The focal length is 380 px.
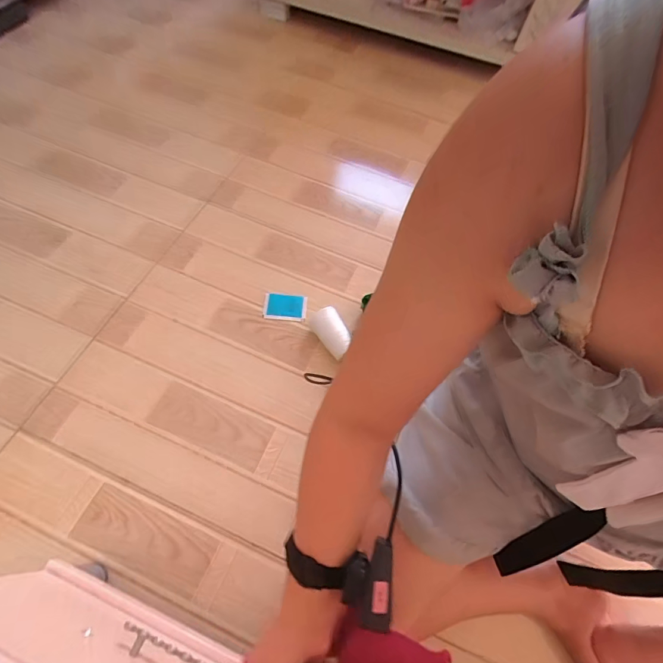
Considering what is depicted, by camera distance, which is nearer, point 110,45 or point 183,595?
point 183,595

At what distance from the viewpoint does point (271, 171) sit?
0.953 metres

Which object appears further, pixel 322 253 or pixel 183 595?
pixel 322 253

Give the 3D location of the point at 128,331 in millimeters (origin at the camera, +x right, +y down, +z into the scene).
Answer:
(-395, -1, 748)

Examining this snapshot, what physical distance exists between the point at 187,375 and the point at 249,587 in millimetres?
363

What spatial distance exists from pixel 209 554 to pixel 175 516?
0.079m

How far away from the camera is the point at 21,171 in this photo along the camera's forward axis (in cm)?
89.5

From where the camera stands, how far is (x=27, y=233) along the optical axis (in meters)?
0.832

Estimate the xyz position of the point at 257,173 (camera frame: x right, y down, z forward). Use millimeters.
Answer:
(-180, -387, 940)

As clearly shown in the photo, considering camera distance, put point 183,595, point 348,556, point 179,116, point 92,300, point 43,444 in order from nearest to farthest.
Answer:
point 348,556, point 183,595, point 43,444, point 92,300, point 179,116

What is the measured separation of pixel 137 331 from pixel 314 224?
17.12 inches

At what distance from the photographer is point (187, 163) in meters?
0.956

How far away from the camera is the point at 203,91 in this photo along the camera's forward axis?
1007 mm

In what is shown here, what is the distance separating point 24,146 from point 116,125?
21.4 cm

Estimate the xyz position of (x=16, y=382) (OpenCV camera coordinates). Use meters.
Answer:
(-0.562, 0.092, 0.685)

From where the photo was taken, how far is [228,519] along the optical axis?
61.3cm

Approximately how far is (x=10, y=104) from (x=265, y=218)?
28.88 inches

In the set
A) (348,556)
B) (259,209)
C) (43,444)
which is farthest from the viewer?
(259,209)

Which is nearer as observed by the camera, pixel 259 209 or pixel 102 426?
pixel 102 426

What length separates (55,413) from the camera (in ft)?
2.188

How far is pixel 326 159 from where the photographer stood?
37.81 inches

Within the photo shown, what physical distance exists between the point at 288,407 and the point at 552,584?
0.472 m

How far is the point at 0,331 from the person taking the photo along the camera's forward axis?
28.69 inches
